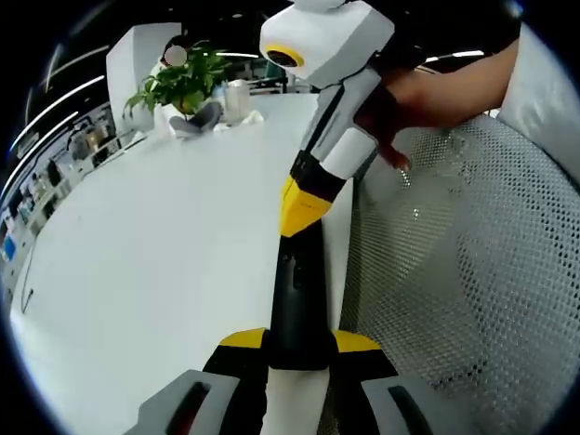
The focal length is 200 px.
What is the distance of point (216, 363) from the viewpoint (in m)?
0.060

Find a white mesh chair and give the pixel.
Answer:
[478, 252]

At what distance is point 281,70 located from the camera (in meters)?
1.351

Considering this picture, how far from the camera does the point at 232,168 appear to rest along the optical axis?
30.5 cm

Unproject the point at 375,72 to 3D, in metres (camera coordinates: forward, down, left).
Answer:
(0.078, -0.082, -0.045)

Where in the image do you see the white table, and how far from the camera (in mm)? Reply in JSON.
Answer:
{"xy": [161, 243], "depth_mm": 190}

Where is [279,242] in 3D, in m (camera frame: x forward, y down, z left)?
(0.183, 0.023, 0.010)

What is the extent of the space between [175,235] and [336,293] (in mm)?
182

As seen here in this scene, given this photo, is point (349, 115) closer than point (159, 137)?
Yes

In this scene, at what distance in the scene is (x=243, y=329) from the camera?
12.1cm

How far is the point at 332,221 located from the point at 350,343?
13.2 cm

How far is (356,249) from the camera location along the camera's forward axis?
181 millimetres

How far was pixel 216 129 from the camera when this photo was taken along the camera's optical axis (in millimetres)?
501

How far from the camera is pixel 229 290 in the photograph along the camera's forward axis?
0.480 ft

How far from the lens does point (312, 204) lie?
0.129 metres

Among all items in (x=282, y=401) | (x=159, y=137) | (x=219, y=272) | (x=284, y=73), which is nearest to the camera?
(x=282, y=401)

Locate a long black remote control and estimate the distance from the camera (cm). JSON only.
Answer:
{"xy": [296, 290], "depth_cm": 12.6}

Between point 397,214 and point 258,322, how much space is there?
15.6 cm

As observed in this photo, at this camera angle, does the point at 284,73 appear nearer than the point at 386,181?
No

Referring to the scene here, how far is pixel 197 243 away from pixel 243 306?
8.9 cm

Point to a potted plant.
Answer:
[180, 81]
